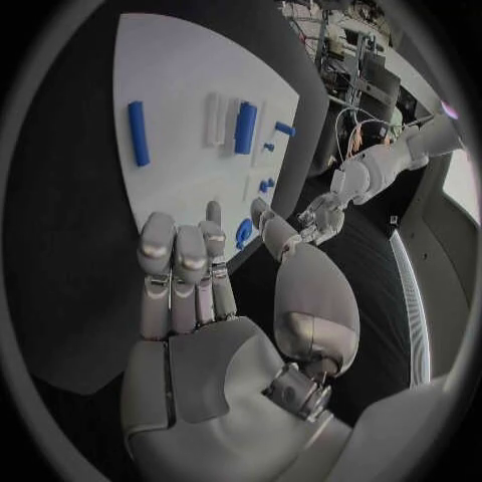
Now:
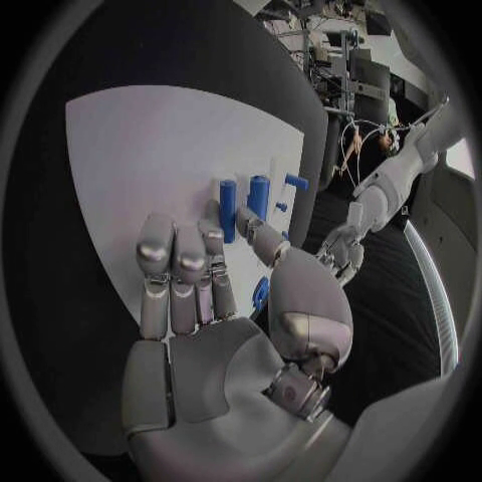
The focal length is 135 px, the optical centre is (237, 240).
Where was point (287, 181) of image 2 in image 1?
[277, 127]
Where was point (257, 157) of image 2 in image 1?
[252, 93]
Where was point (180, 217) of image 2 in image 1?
[184, 109]
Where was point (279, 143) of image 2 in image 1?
[273, 92]
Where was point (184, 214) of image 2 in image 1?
[187, 108]
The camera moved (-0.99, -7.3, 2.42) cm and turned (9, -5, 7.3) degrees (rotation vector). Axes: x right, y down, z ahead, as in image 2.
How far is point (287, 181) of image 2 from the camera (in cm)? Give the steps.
Match in image 1: (277, 127)
Lens distortion: too large to triangulate
Depth ≈ 23.2 cm
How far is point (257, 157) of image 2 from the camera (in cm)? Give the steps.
Match in image 1: (252, 93)
Lens distortion: too large to triangulate
Depth ≈ 16.7 cm
